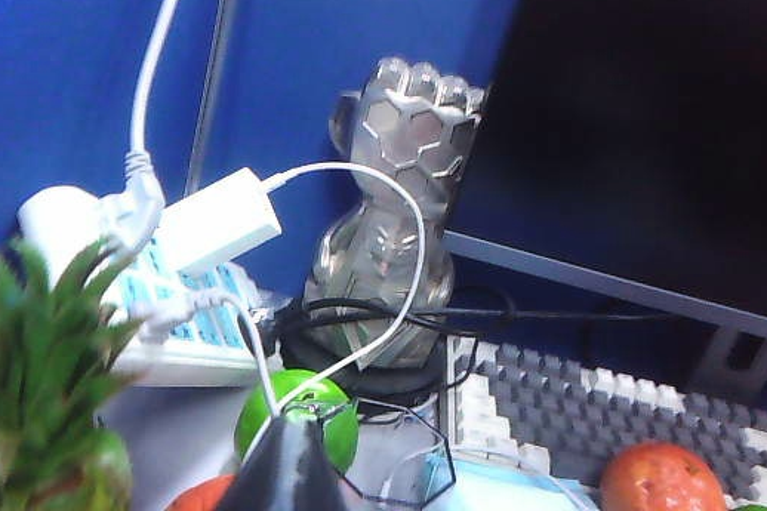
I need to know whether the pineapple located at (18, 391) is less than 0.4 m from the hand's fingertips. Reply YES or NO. YES
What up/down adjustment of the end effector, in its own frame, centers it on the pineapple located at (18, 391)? 0.126 m down
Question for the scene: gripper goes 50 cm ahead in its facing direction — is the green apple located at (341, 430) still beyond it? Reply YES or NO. NO
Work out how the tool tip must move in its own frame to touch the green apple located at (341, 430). 0.004 m to the left, 0.285 m down, 0.230 m forward
